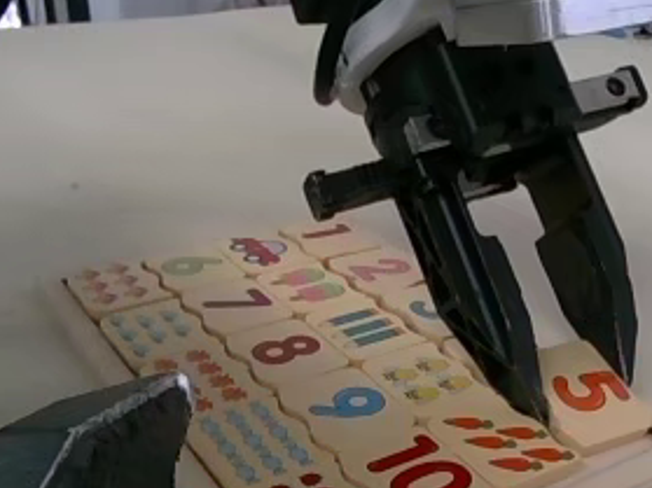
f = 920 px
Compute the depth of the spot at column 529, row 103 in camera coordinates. Close to 9.3 inches.
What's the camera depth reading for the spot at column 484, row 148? It's 9.2 inches away.
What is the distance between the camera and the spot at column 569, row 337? Close to 11.3 inches.
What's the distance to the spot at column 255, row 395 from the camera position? About 10.2 inches from the camera.
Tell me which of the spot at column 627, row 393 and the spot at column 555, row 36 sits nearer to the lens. The spot at column 555, row 36.
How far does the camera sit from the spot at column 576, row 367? 10.1 inches, roughly.
